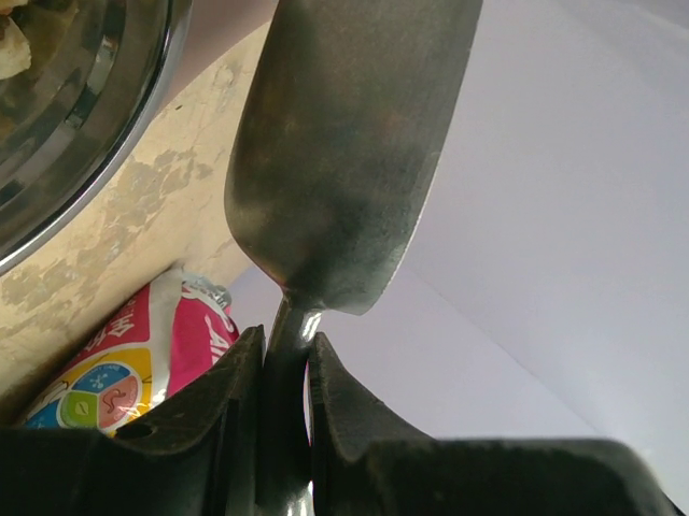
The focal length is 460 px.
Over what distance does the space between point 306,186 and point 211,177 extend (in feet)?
0.97

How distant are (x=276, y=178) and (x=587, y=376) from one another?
979 mm

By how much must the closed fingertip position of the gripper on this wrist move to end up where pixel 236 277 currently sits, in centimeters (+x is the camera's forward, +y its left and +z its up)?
(71.6, 18.8, -1.2)

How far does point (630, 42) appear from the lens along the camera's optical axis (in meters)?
0.49

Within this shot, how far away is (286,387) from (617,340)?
84.2 cm

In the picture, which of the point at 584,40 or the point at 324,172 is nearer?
the point at 324,172

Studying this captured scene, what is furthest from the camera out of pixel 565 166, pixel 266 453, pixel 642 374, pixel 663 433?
pixel 663 433

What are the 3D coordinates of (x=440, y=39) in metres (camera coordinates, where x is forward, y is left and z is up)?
(0.093, -0.019, 0.043)

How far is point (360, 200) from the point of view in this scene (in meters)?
0.10

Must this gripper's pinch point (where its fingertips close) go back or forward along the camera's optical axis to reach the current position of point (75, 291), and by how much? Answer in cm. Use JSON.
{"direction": "forward", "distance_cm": 16.0}

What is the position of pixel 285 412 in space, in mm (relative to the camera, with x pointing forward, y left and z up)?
(108, 14, -36)

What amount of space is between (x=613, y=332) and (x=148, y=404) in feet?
2.45

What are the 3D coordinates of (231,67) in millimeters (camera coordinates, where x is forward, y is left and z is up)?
(270, 67, 113)

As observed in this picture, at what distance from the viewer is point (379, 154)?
0.320ft

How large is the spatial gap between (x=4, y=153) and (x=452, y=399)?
3.097 ft

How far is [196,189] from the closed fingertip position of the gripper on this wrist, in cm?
25.2

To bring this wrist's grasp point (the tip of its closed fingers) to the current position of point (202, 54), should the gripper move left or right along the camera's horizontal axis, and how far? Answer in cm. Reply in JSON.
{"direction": "left", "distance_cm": 2.4}

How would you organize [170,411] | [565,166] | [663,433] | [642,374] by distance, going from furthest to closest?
[663,433], [642,374], [565,166], [170,411]

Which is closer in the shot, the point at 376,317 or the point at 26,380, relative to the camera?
the point at 26,380

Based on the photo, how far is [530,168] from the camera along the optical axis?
2.206 ft

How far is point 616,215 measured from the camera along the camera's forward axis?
2.108 feet

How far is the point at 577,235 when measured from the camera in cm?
70.6

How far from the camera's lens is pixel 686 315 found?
687 millimetres

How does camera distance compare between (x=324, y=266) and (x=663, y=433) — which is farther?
(x=663, y=433)

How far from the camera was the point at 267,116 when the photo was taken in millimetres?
100

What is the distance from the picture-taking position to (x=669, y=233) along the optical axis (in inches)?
24.25

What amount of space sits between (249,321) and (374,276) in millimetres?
801
